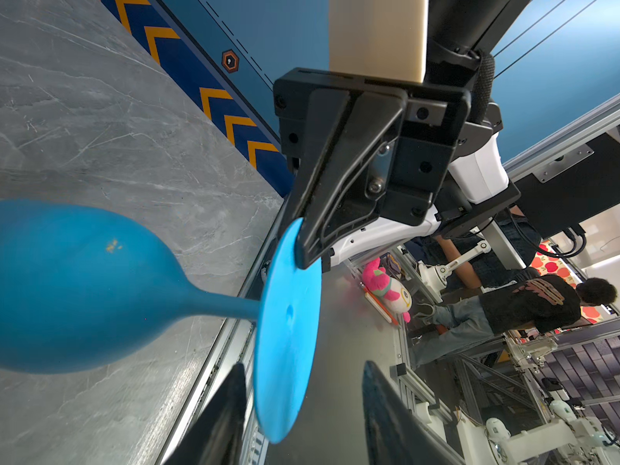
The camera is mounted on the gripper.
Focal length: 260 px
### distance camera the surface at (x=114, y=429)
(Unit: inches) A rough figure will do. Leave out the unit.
10

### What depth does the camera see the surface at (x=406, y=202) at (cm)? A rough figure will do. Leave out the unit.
15

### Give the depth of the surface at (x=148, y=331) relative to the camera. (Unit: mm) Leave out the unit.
113

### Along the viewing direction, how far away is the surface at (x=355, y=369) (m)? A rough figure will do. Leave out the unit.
0.60

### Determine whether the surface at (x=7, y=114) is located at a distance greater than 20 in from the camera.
No

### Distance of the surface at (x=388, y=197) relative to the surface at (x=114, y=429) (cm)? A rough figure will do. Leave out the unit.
33

